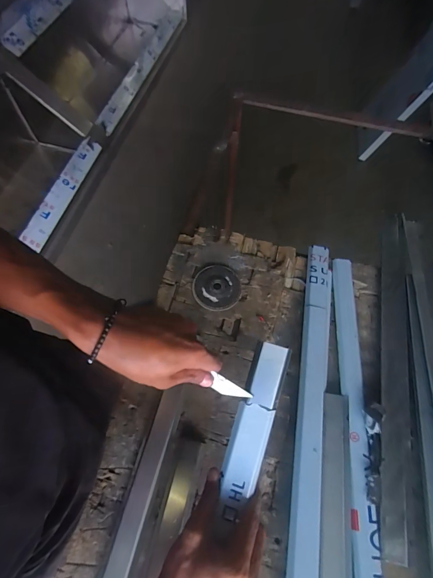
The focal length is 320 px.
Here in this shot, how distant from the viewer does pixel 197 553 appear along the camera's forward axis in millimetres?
314

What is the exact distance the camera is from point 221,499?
0.356 metres

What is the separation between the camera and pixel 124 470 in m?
0.491

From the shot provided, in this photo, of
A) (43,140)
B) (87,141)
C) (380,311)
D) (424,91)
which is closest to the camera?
(380,311)

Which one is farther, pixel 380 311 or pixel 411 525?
pixel 380 311

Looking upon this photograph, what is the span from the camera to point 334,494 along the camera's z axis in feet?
1.575

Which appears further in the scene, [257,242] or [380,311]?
[257,242]

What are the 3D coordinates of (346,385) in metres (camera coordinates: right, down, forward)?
(0.222, 0.165, 0.551)

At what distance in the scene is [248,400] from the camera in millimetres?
367

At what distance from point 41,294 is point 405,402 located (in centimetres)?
57.0

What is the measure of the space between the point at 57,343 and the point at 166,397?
19.9 cm

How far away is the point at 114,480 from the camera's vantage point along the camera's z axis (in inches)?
19.07

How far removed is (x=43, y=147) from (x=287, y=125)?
1.522 m

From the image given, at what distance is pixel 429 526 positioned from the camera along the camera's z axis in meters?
0.454

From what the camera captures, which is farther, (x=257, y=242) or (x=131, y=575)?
(x=257, y=242)

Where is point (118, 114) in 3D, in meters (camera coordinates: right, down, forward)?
(-0.626, -1.112, 2.048)

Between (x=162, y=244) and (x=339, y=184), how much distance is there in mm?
1213

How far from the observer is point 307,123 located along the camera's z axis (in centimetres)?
179.7

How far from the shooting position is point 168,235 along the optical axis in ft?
5.745

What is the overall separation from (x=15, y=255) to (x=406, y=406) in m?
0.606

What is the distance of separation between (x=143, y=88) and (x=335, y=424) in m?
2.357

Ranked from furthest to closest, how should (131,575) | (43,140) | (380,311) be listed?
(43,140) → (380,311) → (131,575)

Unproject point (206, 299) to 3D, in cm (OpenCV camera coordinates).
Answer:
(-2.0, 2.0, 62.2)
